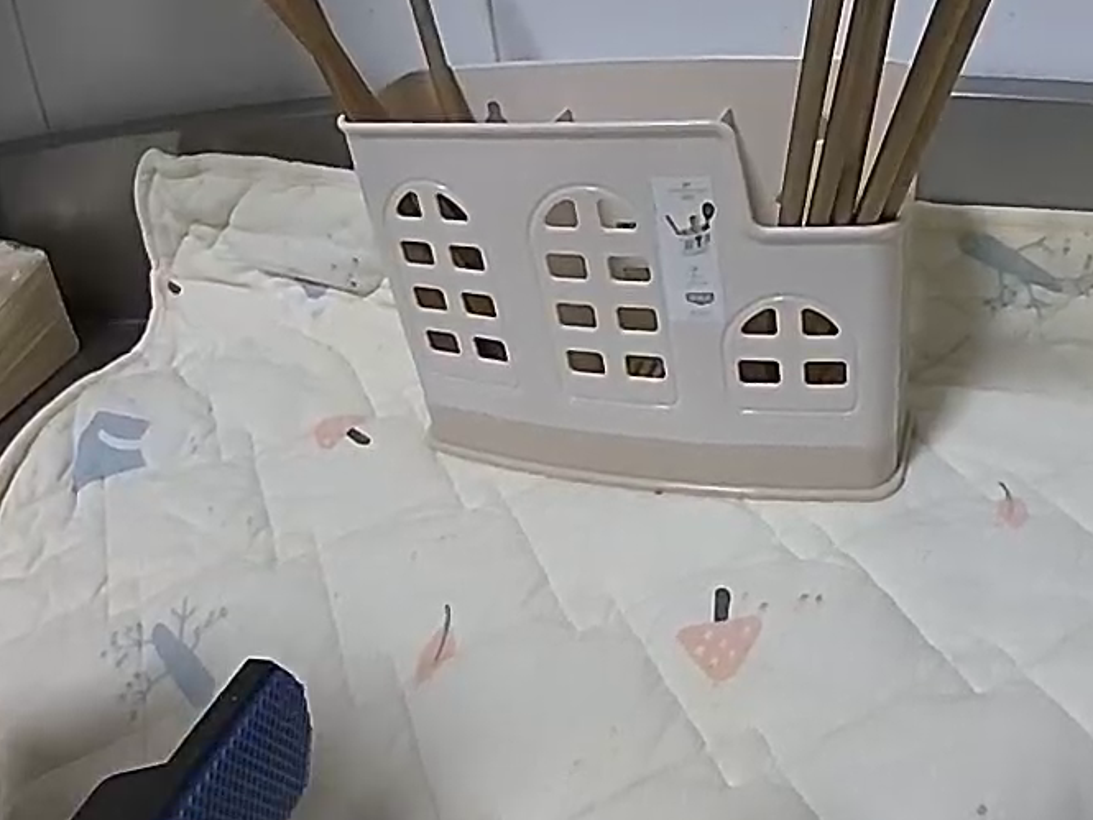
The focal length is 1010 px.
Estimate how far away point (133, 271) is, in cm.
53.5
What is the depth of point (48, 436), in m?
0.405
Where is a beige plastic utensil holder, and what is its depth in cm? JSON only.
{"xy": [605, 298], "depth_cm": 33.4}
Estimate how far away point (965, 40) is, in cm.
23.5
